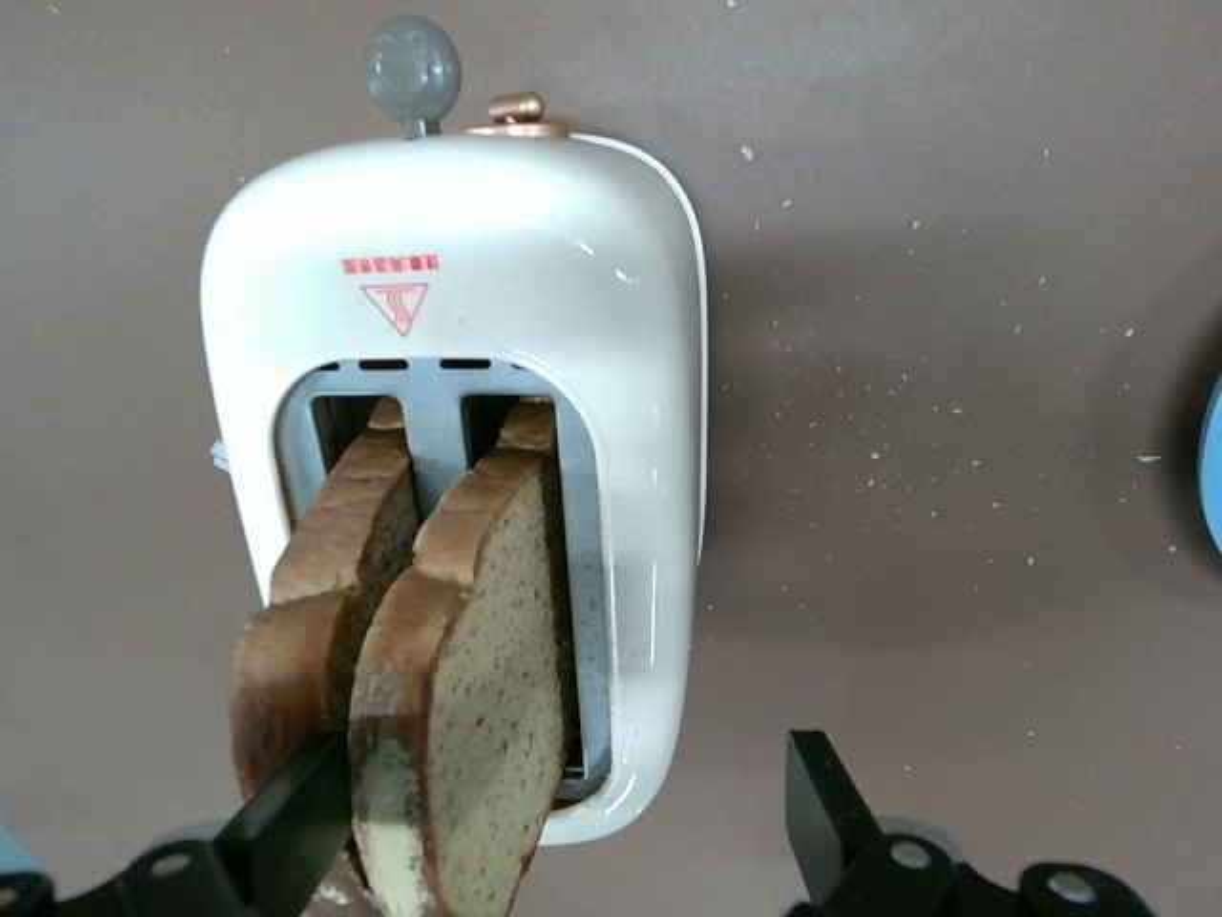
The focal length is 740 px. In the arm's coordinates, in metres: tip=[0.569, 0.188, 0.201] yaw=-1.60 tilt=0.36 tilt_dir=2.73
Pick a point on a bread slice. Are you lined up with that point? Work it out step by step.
Bread slice: at (461, 717)
Where the gripper would land: (602, 623)
Offset right in the picture ≈ -0.022 m
Offset up in the picture ≈ 0.010 m (measured parallel to the ground, though from here the point appears below the landing spot)
Picture right, in the arm's axes = (cos(yaw), sin(yaw)) = (cos(-1.60), sin(-1.60)) = (-0.029, -1.000)
Picture up, in the arm's axes = (-sin(yaw), cos(yaw)) = (1.000, -0.029)
Move = offset right × picture right + offset up × picture up = -0.022 × (-0.029, -1.000) + 0.010 × (1.000, -0.029) = (0.011, 0.022) m
Target = tip + move = (0.569, 0.188) + (0.011, 0.022) = (0.580, 0.210) m
Length of the move = √(0.011² + 0.022²) = 0.025 m
Lined up (within 0.02 m)? 0.025 ≥ 0.02, so no
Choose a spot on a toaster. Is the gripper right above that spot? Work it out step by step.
Toaster: at (455, 276)
Where the gripper would land: (602, 623)
Offset right in the picture ≈ -0.033 m
Offset up in the picture ≈ 0.094 m
Picture right, in the arm's axes = (cos(yaw), sin(yaw)) = (cos(-1.60), sin(-1.60)) = (-0.029, -1.000)
Picture up, in the arm's axes = (-sin(yaw), cos(yaw)) = (1.000, -0.029)
Move = offset right × picture right + offset up × picture up = -0.033 × (-0.029, -1.000) + 0.094 × (1.000, -0.029) = (0.095, 0.030) m
Target = tip + move = (0.569, 0.188) + (0.095, 0.030) = (0.664, 0.218) m
Length of the move = √(0.095² + 0.030²) = 0.100 m
Lined up (within 0.02 m)? 0.100 ≥ 0.02, so no
